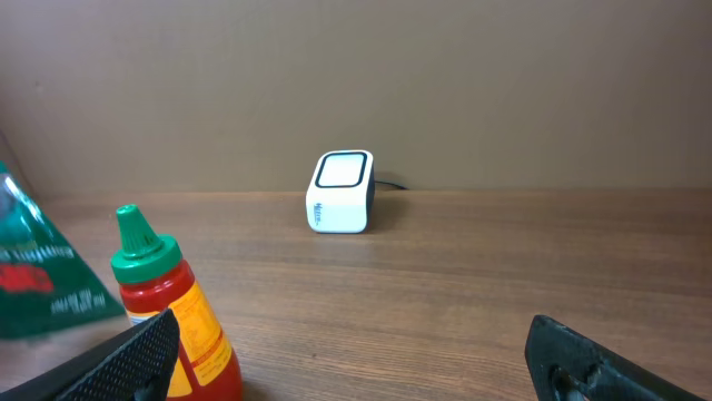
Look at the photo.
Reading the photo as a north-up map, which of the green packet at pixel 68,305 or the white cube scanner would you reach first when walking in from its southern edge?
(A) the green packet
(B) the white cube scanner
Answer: A
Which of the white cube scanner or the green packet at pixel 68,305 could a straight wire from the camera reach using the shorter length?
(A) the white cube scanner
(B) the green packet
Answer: B
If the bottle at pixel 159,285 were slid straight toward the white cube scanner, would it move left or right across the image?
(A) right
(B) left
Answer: A
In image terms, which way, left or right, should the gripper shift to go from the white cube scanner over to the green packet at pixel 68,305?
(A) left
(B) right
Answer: A
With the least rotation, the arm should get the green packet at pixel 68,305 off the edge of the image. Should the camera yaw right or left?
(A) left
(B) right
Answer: B
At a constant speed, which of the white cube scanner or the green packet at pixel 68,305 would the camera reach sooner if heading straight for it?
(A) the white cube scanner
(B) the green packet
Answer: B
